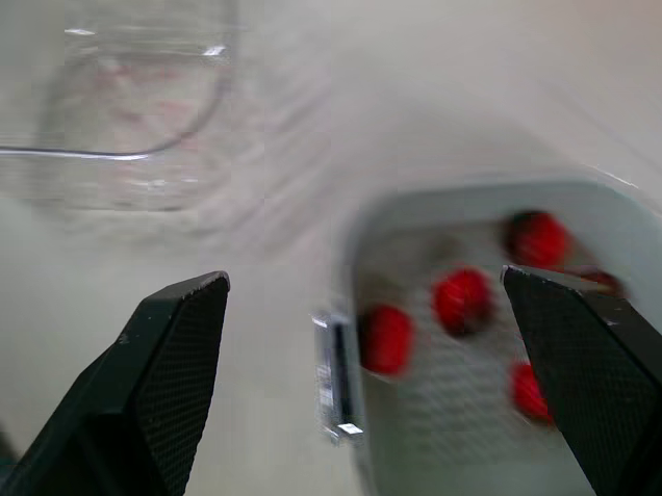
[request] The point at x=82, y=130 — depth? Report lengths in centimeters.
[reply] It's about 26.3cm away.
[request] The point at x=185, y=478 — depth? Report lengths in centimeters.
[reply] It's about 7.1cm away.
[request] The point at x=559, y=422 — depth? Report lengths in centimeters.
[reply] It's about 7.9cm away.
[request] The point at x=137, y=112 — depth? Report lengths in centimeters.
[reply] It's about 26.9cm away.
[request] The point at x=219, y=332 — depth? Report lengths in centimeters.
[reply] It's about 9.4cm away.
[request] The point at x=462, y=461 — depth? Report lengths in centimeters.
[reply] It's about 19.6cm away.
